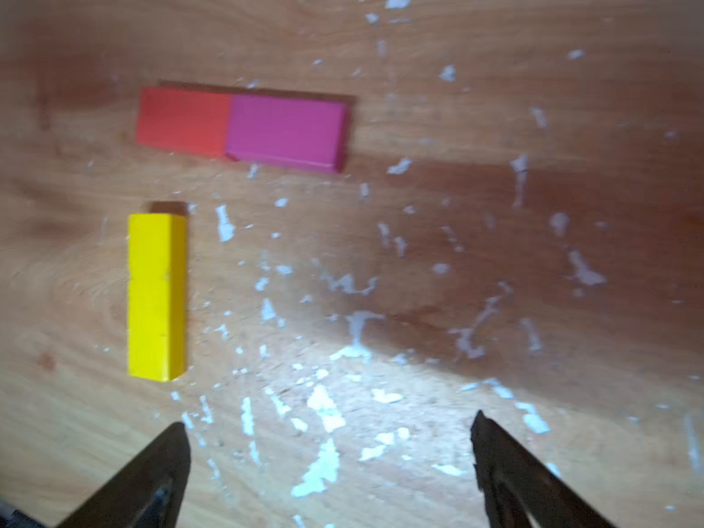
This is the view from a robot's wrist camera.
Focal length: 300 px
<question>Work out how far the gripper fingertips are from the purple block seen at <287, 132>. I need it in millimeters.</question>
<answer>Around 127 millimeters, I'd say.</answer>
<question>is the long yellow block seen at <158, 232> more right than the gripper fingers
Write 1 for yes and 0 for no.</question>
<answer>0</answer>
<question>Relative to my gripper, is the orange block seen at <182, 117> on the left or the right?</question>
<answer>The answer is left.</answer>
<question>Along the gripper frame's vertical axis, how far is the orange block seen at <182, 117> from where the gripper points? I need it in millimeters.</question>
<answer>Move 81 millimeters up.</answer>
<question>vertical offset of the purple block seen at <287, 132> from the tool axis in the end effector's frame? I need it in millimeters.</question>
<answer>It's 75 millimeters up in the gripper's frame.</answer>
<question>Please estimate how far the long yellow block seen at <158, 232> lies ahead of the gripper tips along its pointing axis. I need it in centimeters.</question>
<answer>Something like 10.2 centimeters.</answer>
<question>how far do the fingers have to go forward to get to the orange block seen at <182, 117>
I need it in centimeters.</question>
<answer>That'd be 12.0 centimeters.</answer>
